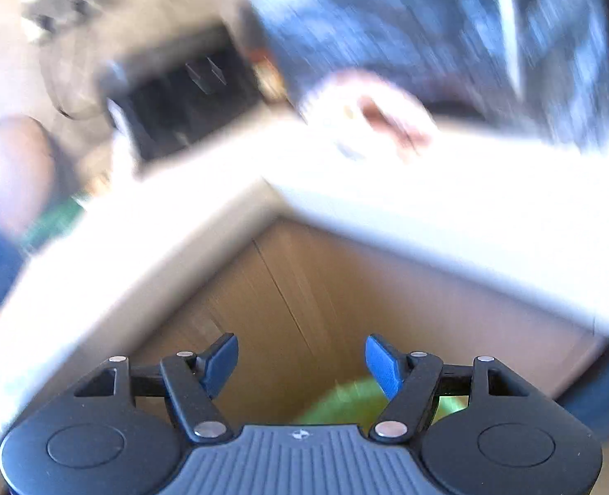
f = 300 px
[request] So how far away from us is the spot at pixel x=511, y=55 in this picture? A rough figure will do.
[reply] ~20 cm.
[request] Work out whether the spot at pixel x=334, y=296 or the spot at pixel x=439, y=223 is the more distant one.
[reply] The spot at pixel x=334, y=296.
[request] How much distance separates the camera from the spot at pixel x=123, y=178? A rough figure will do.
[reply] ~49 cm.
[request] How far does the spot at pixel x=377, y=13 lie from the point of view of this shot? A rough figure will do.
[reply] ~25 cm.
